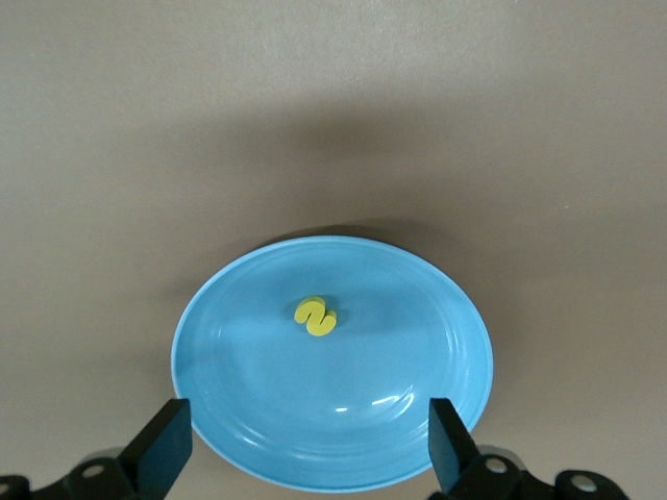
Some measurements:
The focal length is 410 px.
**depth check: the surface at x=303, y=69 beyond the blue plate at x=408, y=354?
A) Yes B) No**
B

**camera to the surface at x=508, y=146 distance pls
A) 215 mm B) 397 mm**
A

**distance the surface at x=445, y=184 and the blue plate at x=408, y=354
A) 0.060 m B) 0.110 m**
B

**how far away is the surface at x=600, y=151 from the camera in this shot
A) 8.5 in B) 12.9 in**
A

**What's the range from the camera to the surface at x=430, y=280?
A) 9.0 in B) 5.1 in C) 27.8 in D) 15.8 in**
A

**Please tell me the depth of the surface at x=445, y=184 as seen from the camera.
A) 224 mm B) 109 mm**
A

